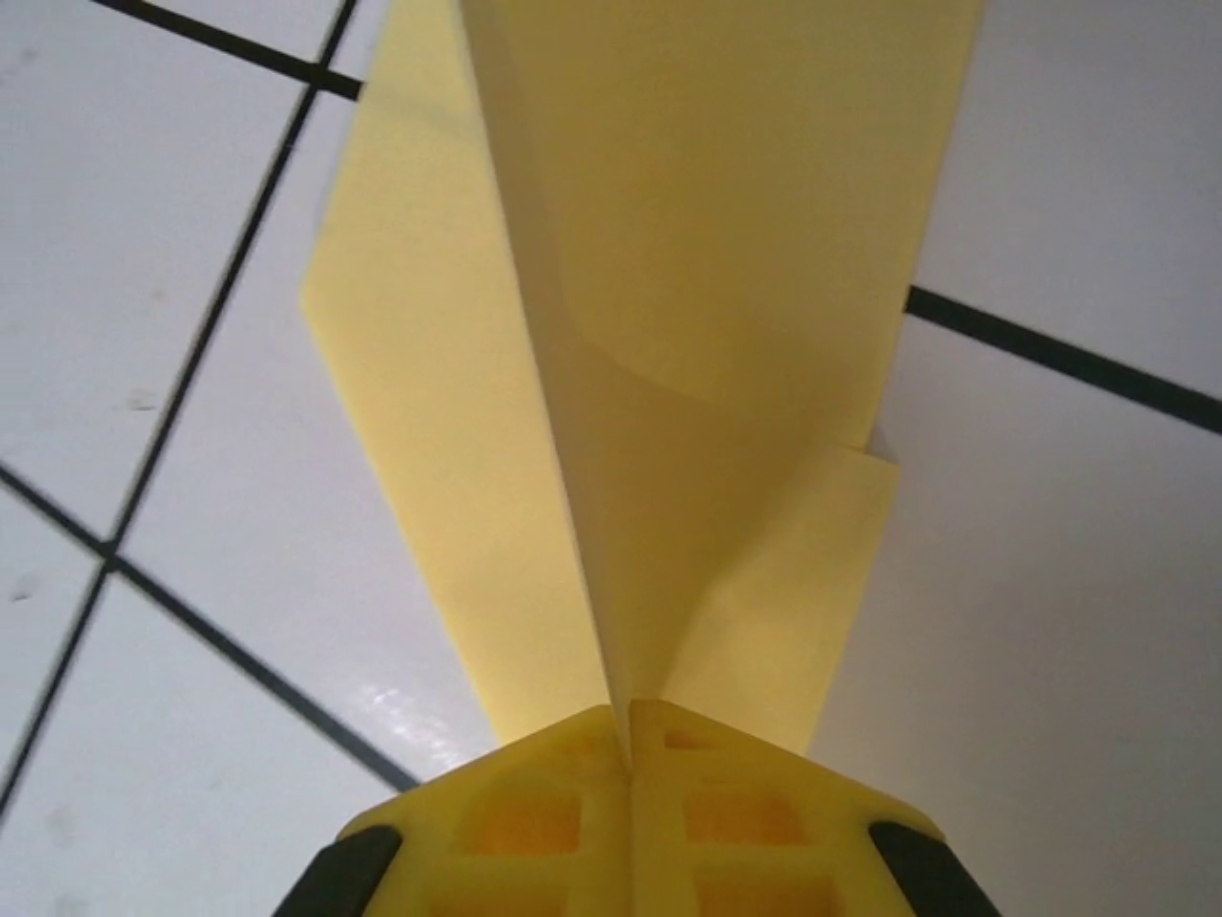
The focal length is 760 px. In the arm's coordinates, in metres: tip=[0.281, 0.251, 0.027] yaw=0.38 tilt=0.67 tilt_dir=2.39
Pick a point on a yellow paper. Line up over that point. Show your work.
Yellow paper: pixel (655, 306)
Spot straight below the gripper: (663, 719)
Gap right in the image ~ 0.001 m
Gap up in the image ~ 0.060 m
Image right, in the arm's axes = (cos(yaw), sin(yaw)) = (cos(0.38), sin(0.38)) = (0.929, 0.371)
Image up, in the arm's axes = (-sin(yaw), cos(yaw)) = (-0.371, 0.929)
Move = gap right * image right + gap up * image up = 0.001 * (0.929, 0.371) + 0.060 * (-0.371, 0.929) = (-0.021, 0.056) m
New position = tip + move = (0.281, 0.251) + (-0.021, 0.056) = (0.260, 0.307) m
Distance to move = sqrt((-0.021)**2 + 0.056**2) = 0.060 m
Lined up to begin with (within 0.02 m)? 0.060 >= 0.02, so no
